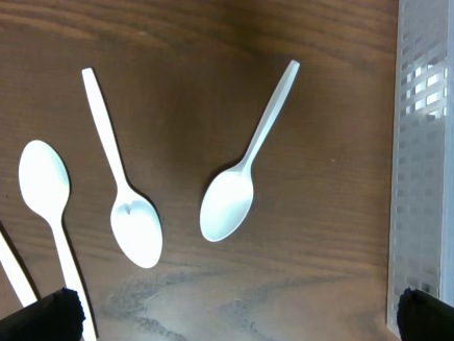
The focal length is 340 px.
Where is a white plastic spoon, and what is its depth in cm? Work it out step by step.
Location: (135, 222)
Edges: (91, 69), (148, 267)
Apparent size = √((148 − 91)² + (267 − 69)²) = 206 px
Actual size ≈ 17.0 cm
Depth = focal length × actual size ÷ apparent size = 340 × 17.0 ÷ 206 = 28.1 cm
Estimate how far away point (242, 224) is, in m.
0.286
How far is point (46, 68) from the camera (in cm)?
27.5
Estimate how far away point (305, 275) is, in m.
0.289
